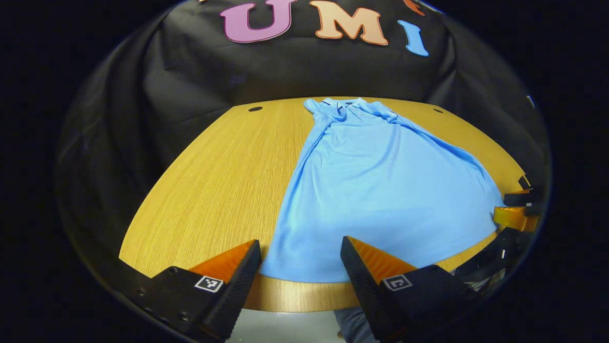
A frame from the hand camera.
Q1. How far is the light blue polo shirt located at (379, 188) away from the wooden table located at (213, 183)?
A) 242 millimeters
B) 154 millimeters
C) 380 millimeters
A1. A

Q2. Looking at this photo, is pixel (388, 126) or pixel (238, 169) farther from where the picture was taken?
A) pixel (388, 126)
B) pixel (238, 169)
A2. A

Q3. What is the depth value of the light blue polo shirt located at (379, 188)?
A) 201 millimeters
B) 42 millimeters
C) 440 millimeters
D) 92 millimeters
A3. A

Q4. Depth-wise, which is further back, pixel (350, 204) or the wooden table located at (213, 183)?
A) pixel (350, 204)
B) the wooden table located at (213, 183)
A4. B

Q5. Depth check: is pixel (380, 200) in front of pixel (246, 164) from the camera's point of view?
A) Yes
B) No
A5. A

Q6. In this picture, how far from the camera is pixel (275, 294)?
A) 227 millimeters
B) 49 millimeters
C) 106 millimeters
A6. C

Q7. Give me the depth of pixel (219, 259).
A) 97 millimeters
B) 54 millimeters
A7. A

